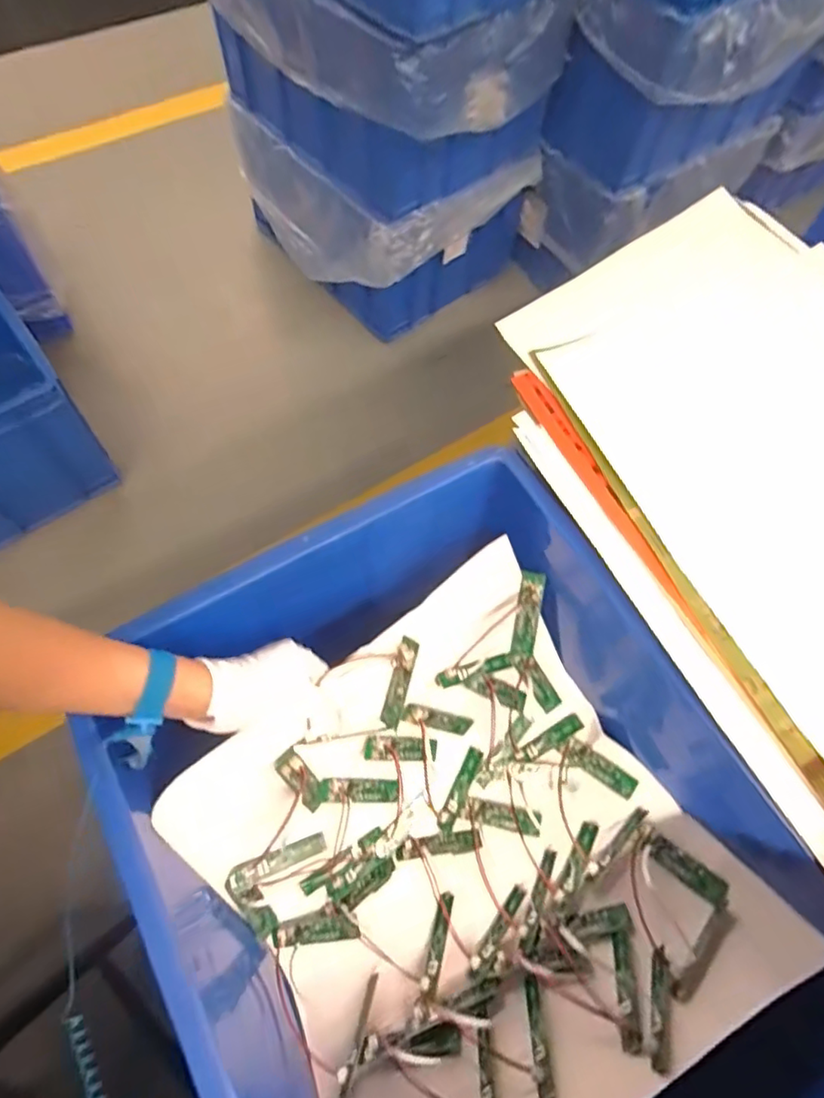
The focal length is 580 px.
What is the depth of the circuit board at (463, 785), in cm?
56.3
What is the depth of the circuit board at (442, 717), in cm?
54.1
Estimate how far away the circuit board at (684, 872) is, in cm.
48.4
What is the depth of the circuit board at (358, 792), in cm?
52.4
